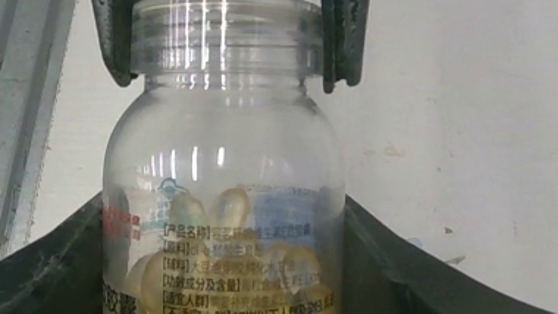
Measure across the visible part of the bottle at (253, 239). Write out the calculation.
Real size ≈ 4.6 cm
Endpoints: (104, 239), (341, 239)
Size in the image = 341 − 104 = 237 px
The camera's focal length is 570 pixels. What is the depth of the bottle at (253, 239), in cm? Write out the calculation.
Distance from the camera = focal length × real size ÷ size in the image = 570 × 4.6 ÷ 237 = 11.1 cm
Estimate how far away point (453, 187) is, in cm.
31.9
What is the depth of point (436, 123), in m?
0.334
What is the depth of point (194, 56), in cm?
10.3
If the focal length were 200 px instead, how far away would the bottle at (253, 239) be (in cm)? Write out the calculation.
Distance from the camera = focal length × real size ÷ size in the image = 200 × 4.6 ÷ 237 = 3.9 cm
